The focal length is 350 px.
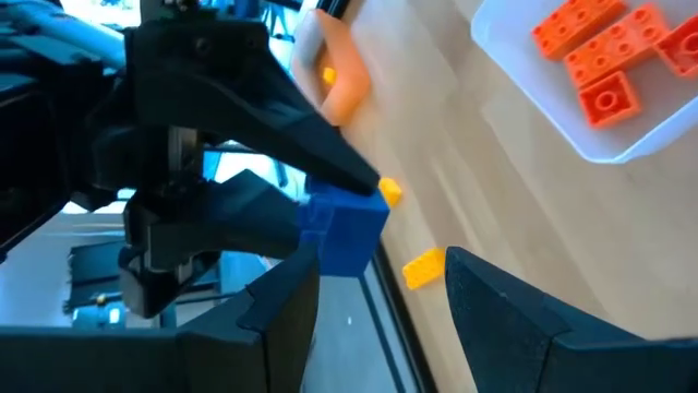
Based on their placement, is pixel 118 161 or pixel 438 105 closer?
pixel 118 161

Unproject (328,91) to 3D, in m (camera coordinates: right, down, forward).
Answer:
(-0.045, -0.213, 0.689)

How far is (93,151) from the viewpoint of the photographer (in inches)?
5.20

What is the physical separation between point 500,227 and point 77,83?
0.369 m

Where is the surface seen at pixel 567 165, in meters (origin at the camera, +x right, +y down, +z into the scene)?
(0.197, -0.032, 0.319)

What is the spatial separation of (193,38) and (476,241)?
1.193 feet

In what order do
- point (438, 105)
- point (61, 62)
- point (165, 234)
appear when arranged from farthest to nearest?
1. point (438, 105)
2. point (165, 234)
3. point (61, 62)

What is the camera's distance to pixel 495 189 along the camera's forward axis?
0.385 metres

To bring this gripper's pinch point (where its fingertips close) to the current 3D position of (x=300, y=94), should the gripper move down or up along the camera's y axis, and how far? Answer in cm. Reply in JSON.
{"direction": "up", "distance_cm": 6.2}

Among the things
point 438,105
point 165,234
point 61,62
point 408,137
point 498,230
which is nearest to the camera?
point 61,62

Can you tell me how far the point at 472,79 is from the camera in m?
0.411

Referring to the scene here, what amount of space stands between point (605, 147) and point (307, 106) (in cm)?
27.0

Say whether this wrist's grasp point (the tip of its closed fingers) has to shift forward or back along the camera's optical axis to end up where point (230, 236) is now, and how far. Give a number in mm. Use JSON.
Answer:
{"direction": "forward", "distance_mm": 41}

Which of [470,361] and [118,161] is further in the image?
[118,161]

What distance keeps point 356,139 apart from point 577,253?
405mm

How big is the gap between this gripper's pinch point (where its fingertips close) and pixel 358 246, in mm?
19

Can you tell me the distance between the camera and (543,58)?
1.100 feet

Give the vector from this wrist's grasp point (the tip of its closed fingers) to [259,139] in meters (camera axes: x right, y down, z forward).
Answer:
(-0.042, -0.040, 0.014)

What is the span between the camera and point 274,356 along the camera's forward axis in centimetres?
6.3

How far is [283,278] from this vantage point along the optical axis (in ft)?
0.260

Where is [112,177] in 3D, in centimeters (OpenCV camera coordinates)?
(-9.4, -0.9, 13.7)

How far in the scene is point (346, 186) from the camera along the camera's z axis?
0.416 feet

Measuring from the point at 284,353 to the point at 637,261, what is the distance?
315 mm

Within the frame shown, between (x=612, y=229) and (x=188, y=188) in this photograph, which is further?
(x=612, y=229)

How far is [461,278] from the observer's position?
9.1 cm

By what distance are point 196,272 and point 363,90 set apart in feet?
1.567

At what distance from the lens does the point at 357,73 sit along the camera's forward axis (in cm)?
59.1
